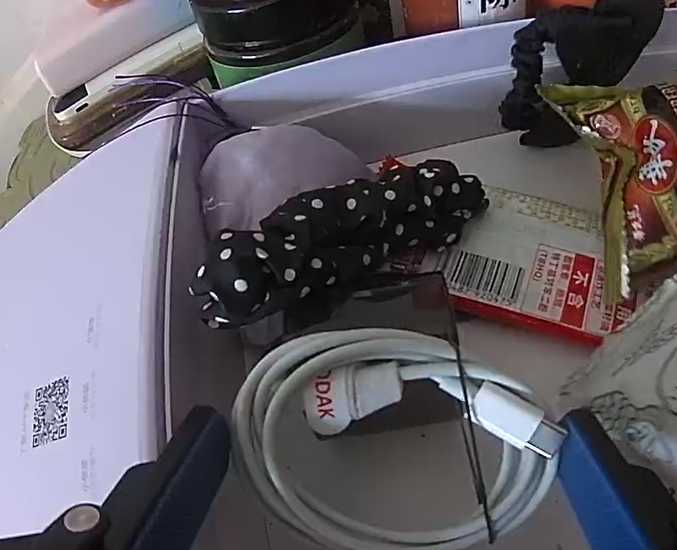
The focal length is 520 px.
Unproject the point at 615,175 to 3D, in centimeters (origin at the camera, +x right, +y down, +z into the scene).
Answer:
(8.6, -3.1, 14.4)

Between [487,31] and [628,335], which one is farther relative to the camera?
[487,31]

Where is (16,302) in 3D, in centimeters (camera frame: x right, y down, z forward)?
(-12.3, 1.1, 17.2)

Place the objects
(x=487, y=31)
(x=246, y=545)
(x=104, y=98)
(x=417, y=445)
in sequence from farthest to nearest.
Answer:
(x=104, y=98), (x=487, y=31), (x=417, y=445), (x=246, y=545)

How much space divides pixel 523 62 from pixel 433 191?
0.06 metres

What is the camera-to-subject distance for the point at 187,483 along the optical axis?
9.0 cm

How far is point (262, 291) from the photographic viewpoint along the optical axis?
0.13 metres

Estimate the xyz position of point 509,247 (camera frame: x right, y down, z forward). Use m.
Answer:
(0.058, -0.010, 0.171)

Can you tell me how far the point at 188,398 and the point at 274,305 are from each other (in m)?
0.03

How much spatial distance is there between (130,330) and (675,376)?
137 millimetres

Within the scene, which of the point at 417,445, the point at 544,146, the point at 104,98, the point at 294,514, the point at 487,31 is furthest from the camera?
the point at 104,98

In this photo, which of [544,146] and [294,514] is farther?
[544,146]

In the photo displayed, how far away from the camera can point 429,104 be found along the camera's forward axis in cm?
19.8

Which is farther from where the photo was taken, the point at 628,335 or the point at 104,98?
the point at 104,98

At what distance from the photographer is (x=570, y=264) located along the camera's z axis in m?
0.16

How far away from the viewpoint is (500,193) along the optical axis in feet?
0.61

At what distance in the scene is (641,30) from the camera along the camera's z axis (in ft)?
0.45

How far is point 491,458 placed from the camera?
0.15 m

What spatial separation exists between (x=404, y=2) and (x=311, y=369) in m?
0.17

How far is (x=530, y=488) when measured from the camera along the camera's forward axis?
0.348 ft

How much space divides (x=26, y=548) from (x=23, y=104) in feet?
1.09

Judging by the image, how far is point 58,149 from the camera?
0.938ft

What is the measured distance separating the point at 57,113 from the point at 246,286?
0.728 feet
